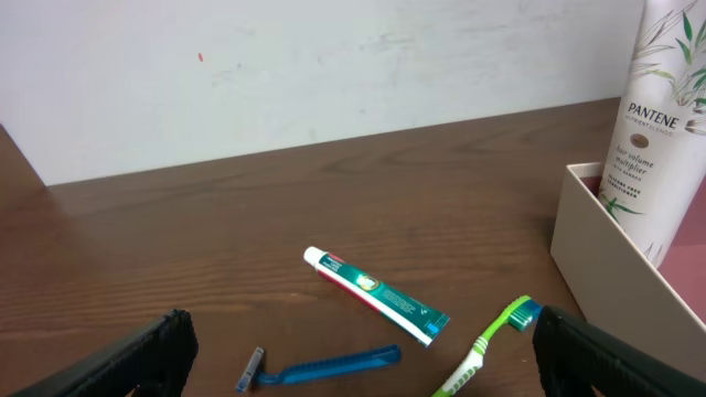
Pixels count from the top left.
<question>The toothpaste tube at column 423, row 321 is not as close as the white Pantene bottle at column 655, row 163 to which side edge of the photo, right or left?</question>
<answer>right</answer>
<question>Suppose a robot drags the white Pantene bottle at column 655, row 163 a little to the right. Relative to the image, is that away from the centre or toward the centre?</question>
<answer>away from the centre</answer>
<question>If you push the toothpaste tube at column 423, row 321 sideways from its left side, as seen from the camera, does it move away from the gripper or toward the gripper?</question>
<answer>away from the gripper</answer>
